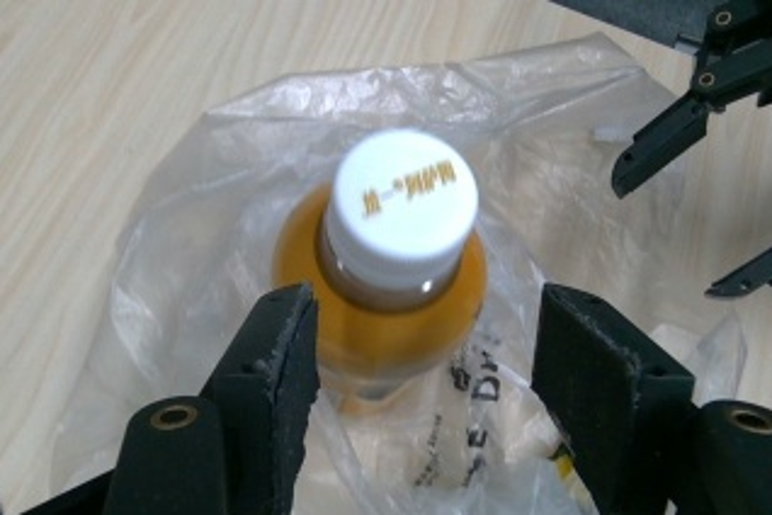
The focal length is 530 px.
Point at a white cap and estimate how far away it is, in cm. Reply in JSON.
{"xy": [404, 197], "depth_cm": 10.5}
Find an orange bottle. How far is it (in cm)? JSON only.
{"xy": [379, 241], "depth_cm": 10.2}
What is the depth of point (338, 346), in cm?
13.2
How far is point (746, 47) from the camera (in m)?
0.189
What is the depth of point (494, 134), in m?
0.305
